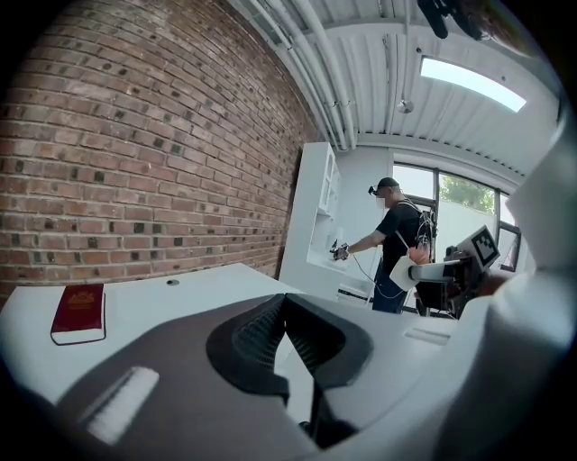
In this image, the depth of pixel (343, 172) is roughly 2.25 meters.
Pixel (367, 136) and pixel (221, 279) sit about 3.03 meters from each other.
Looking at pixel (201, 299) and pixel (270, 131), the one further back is pixel (270, 131).
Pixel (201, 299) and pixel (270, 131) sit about 1.14 meters from each other.
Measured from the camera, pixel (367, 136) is 2.01 meters away.
